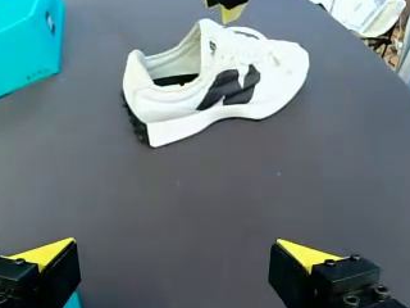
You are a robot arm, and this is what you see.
Grasp planning: width of the shoe at pixel x=211, y=77? Use cm. Just the number.
13.7
